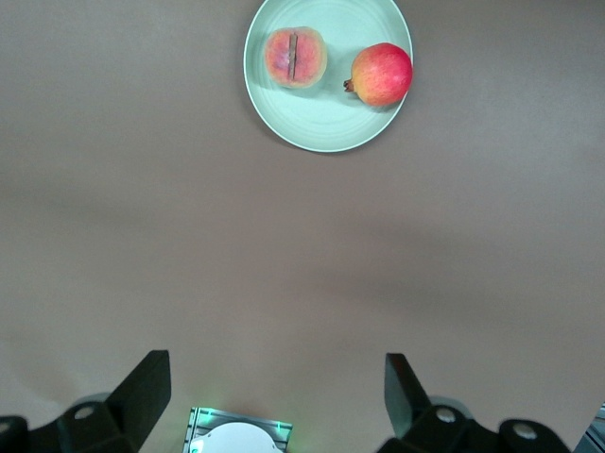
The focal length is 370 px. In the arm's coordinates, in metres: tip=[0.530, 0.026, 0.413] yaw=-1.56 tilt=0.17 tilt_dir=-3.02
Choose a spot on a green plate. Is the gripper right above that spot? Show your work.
Green plate: pixel (326, 123)
Spot straight below the gripper: (289, 191)
Gap right in the picture: about 0.056 m
Gap up in the picture: about 0.101 m
Picture right, in the arm's axes = (cos(yaw), sin(yaw)) = (cos(-1.56), sin(-1.56)) = (0.011, -1.000)
Picture up, in the arm's axes = (-sin(yaw), cos(yaw)) = (1.000, 0.011)
Move = gap right * picture right + gap up * picture up = 0.056 * (0.011, -1.000) + 0.101 * (1.000, 0.011) = (0.102, -0.055) m
Goal = tip + move = (0.530, 0.026) + (0.102, -0.055) = (0.632, -0.029) m
Distance to move = sqrt(0.102^2 + (-0.055)^2) = 0.116 m
Lined up (within 0.02 m)? 0.116 >= 0.02, so no
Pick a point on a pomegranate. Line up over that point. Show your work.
Pomegranate: pixel (383, 74)
Spot straight below the gripper: (289, 191)
Gap right in the picture: about 0.119 m
Gap up in the picture: about 0.159 m
Picture right, in the arm's axes = (cos(yaw), sin(yaw)) = (cos(-1.56), sin(-1.56)) = (0.011, -1.000)
Picture up, in the arm's axes = (-sin(yaw), cos(yaw)) = (1.000, 0.011)
Move = gap right * picture right + gap up * picture up = 0.119 * (0.011, -1.000) + 0.159 * (1.000, 0.011) = (0.160, -0.117) m
Goal = tip + move = (0.530, 0.026) + (0.160, -0.117) = (0.690, -0.091) m
Distance to move = sqrt(0.160^2 + (-0.117)^2) = 0.198 m
Already lined up (within 0.02 m)? 0.198 >= 0.02, so no
